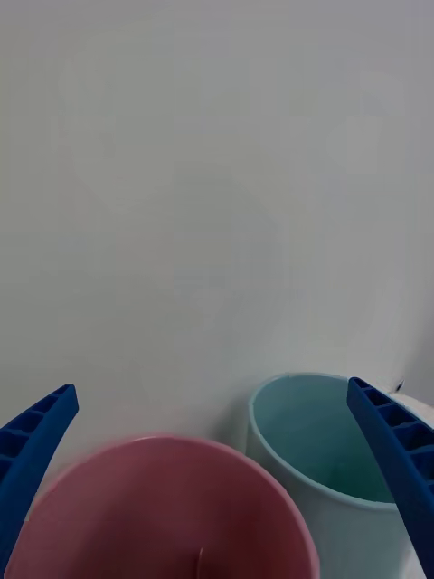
(1) The spot at (409, 550) vs the spot at (129, 99): is the first one farther from the camera?
Solution: yes
(2) Tell me the distance between the light blue bin at pixel (316, 434) and the pink bin at pixel (164, 507). Report lengths in cm.
Solution: 20.2 cm
(3) The light blue bin at pixel (316, 434) is further than the pink bin at pixel (164, 507) by how much? Report lengths in cm.
Solution: 12.9 cm
(4) quick check: the spot at (416, 255) or the spot at (55, 93) closer to cam?
Solution: the spot at (55, 93)
(5) How far off is the spot at (98, 341) from whoever took this picture? Report lengths in cm.
Solution: 23.3 cm
(6) Is the distance from the camera to the spot at (276, 131) greater than the distance to the spot at (381, 52)?
Solution: no
